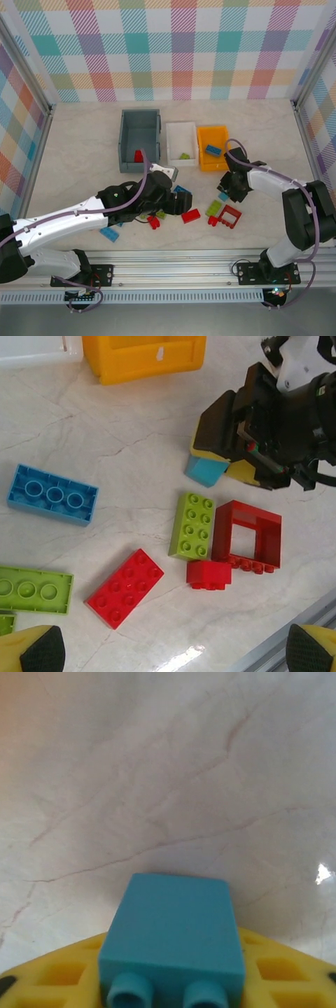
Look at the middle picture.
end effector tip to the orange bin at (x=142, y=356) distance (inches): 10.7
